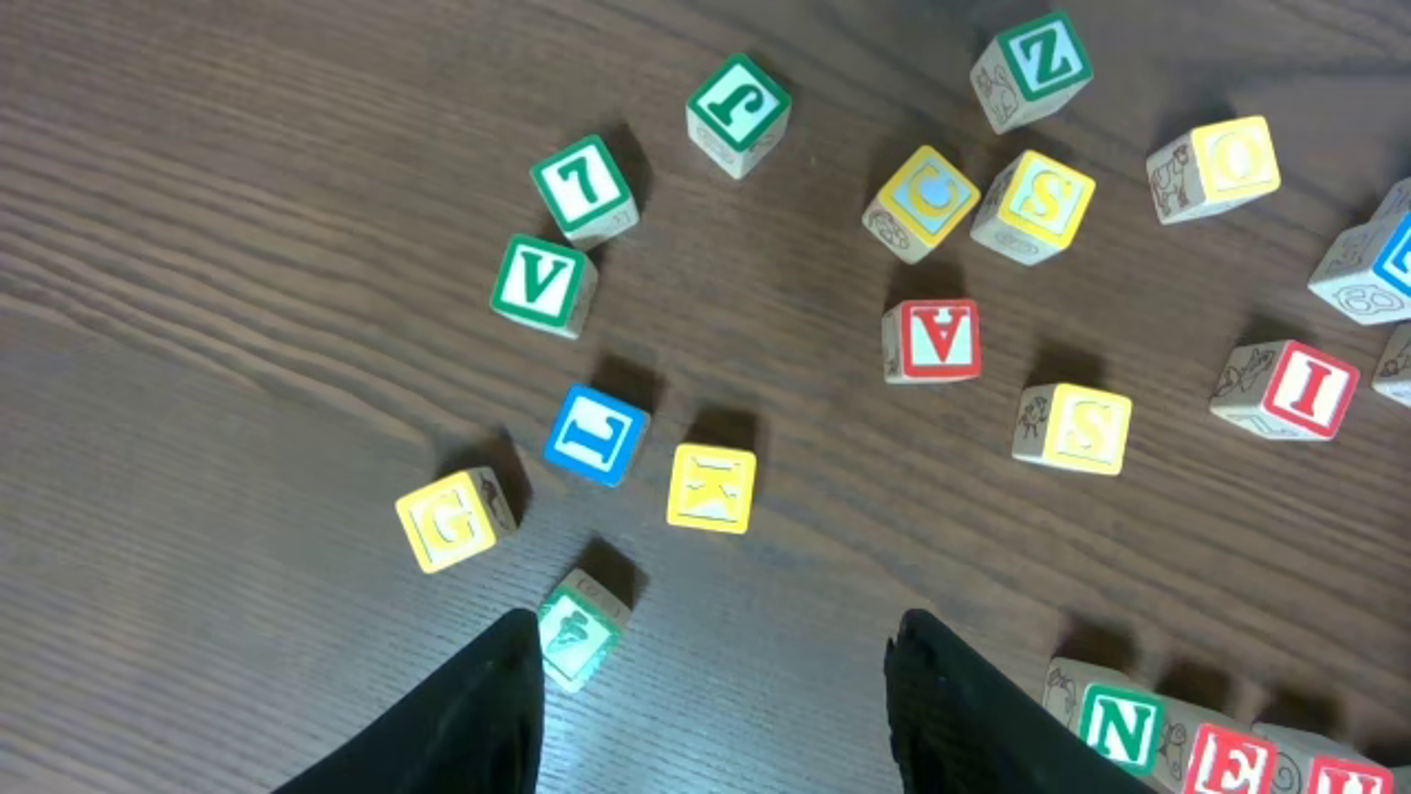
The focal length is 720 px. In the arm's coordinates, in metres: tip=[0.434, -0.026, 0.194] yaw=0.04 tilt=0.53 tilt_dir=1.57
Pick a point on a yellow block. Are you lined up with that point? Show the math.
Yellow block: pixel (713, 473)
Where the gripper would land: (697, 523)
Error right in the image ~ 0.005 m
Error up in the image ~ 0.019 m
Image right, in the arm's axes = (cos(yaw), sin(yaw)) = (cos(0.04), sin(0.04)) = (0.999, 0.040)
Image up, in the arm's axes = (-sin(yaw), cos(yaw)) = (-0.040, 0.999)
Move = error right * image right + error up * image up = 0.005 * (0.999, 0.040) + 0.019 * (-0.040, 0.999) = (0.004, 0.019) m
New position = tip + move = (0.434, -0.026) + (0.004, 0.019) = (0.438, -0.007) m
Length of the move = sqrt(0.004**2 + 0.019**2) = 0.019 m
Lined up (within 0.02 m)? 0.019 < 0.02, so yes
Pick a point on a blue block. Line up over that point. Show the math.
Blue block: pixel (600, 428)
Where the gripper would land: (697, 523)
Error right in the image ~ -0.037 m
Error up in the image ~ 0.034 m
Image right, in the arm's axes = (cos(yaw), sin(yaw)) = (cos(0.04), sin(0.04)) = (0.999, 0.040)
Image up, in the arm's axes = (-sin(yaw), cos(yaw)) = (-0.040, 0.999)
Move = error right * image right + error up * image up = -0.037 * (0.999, 0.040) + 0.034 * (-0.040, 0.999) = (-0.038, 0.032) m
New position = tip + move = (0.434, -0.026) + (-0.038, 0.032) = (0.396, 0.006) m
Length of the move = sqrt((-0.038)**2 + 0.032**2) = 0.050 m
Already lined up (within 0.02 m)? 0.050 >= 0.02, so no
